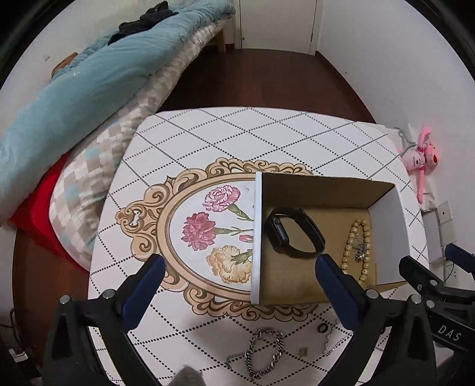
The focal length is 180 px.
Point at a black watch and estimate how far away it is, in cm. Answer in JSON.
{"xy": [274, 229], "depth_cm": 18.0}
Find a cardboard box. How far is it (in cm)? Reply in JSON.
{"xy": [334, 201], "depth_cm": 20.4}
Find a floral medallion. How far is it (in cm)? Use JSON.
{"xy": [193, 219], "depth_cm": 22.0}
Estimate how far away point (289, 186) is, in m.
0.18
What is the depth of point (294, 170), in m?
0.25
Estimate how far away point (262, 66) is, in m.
1.23
